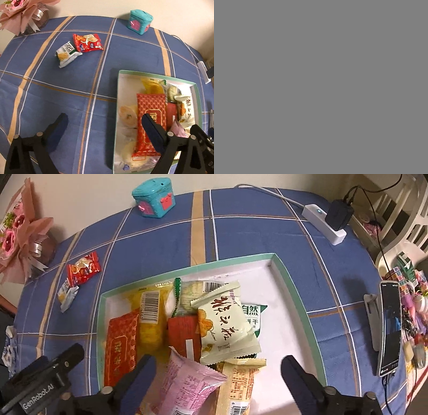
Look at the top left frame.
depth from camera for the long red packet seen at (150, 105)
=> 6.1 in
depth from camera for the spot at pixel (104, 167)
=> 5.8 in
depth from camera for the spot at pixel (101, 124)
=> 7.4 in
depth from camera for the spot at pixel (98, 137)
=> 6.9 in
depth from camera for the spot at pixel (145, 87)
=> 8.1 in
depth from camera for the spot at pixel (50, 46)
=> 10.4 in
